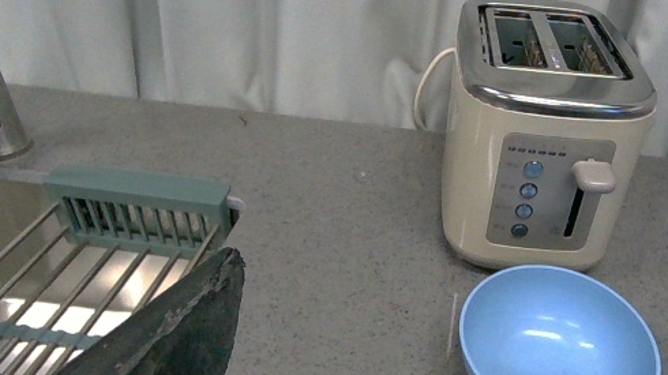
Along the gripper's pointing direction, the blue bowl at pixel column 563, row 362 lies ahead of the fingertips by 20.6 centimeters.
From the hand's current position, the blue bowl at pixel column 563, row 362 is to the right.
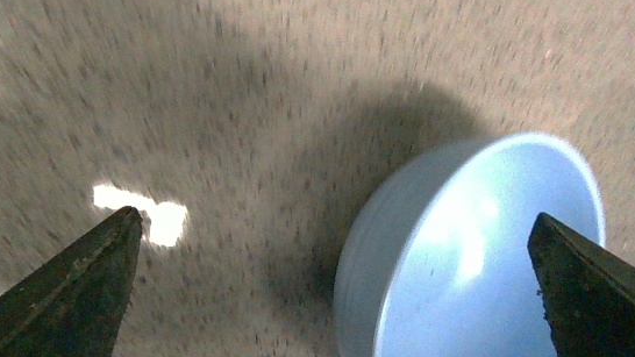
Along the gripper's pointing direction, the blue bowl at pixel column 443, row 329 lies ahead of the fingertips by 6.0 centimeters.
From the hand's current position, the blue bowl at pixel column 443, row 329 is to the right.
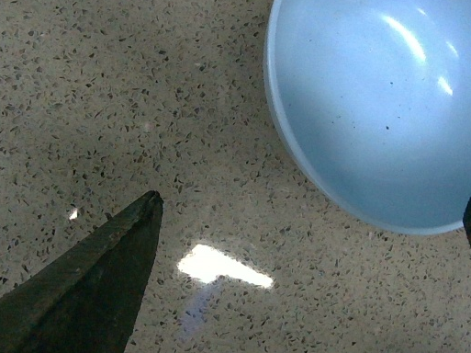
Along the gripper's pointing direction, the blue bowl at pixel column 408, row 69 lies ahead of the fingertips by 11.3 centimeters.
From the hand's current position, the blue bowl at pixel column 408, row 69 is to the right.
